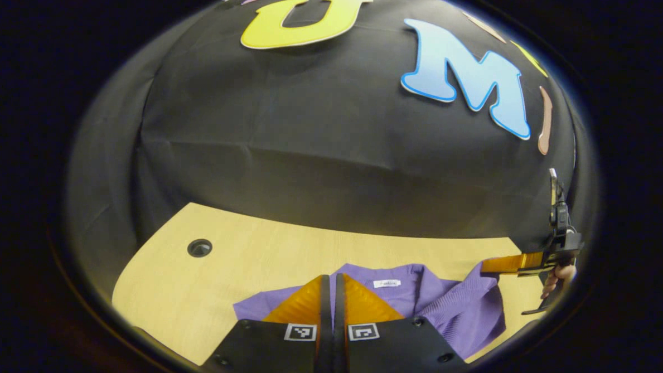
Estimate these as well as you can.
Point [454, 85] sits 23.7 centimeters from the camera.
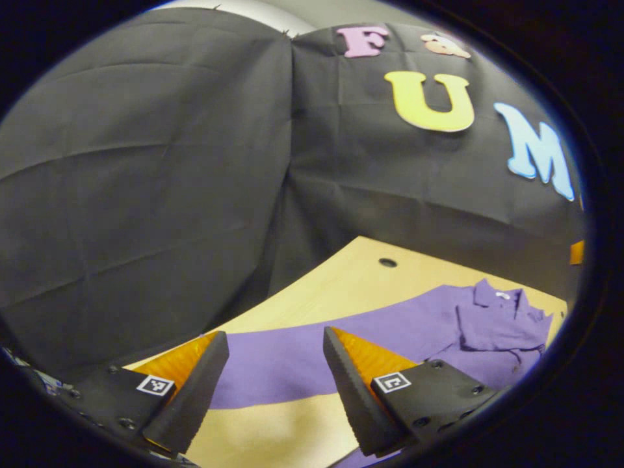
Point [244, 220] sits 77.9 centimeters from the camera.
